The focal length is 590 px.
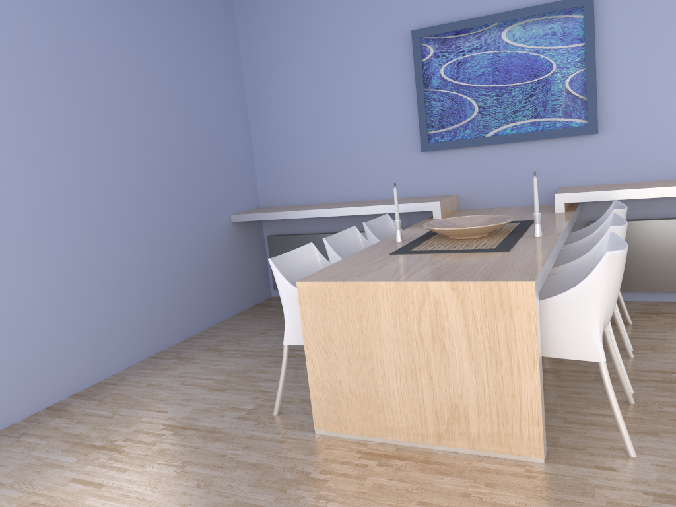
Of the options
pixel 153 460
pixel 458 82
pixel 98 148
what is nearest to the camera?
pixel 153 460

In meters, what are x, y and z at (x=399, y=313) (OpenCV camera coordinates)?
(0.25, 0.24, 2.38)

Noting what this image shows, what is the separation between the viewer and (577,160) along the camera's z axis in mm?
4132

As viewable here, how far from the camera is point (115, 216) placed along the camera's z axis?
384 cm

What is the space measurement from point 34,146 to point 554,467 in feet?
10.2

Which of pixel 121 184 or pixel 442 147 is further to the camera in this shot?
pixel 442 147

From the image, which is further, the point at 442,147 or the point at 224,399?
the point at 442,147

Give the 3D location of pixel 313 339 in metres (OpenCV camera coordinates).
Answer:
(-0.11, 0.38, 2.59)

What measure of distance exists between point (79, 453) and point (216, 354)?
1314 millimetres

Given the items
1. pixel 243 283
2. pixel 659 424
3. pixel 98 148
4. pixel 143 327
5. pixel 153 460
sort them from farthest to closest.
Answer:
pixel 243 283 → pixel 143 327 → pixel 98 148 → pixel 153 460 → pixel 659 424

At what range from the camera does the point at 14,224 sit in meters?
3.22

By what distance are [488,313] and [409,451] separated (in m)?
0.69

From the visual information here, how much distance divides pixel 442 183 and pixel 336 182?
924 mm

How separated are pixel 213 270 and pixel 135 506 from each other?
8.63 feet

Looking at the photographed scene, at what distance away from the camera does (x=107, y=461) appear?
2.64m

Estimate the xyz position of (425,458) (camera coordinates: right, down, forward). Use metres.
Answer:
(0.35, 0.83, 2.37)

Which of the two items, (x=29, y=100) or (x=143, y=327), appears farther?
(x=143, y=327)

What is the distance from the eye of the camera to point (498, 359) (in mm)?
2238

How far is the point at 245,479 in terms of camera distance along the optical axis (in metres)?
2.36

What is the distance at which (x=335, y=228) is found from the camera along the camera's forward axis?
5.07 m

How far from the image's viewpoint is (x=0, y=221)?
3.14 m

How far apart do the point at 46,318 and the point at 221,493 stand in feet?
5.70

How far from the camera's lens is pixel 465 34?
4.22m
